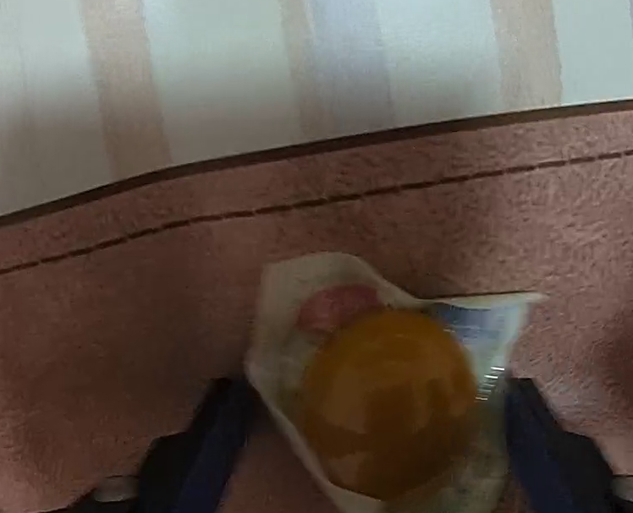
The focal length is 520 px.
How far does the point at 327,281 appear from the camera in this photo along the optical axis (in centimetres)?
11.5

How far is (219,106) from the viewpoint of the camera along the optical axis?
0.111 meters

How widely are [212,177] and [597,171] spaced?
0.091 metres

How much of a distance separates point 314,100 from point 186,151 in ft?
0.101

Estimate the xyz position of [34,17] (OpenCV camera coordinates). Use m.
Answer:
(-0.071, -0.058, 0.105)

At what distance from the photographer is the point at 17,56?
10.7 centimetres

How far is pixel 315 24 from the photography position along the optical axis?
0.107 metres

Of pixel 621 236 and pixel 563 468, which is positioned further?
pixel 621 236

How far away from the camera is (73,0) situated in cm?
10.4

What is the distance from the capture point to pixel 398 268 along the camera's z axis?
4.57 inches

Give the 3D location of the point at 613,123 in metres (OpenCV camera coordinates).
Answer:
(0.073, -0.033, 0.110)

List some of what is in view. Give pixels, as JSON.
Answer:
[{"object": "jelly cup", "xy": [388, 418]}]

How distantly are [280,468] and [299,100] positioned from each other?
0.292 feet

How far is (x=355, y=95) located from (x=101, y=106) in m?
0.059

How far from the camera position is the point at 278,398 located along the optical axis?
4.49 inches

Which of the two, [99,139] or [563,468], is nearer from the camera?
[563,468]

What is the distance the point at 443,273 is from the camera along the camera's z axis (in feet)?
0.381
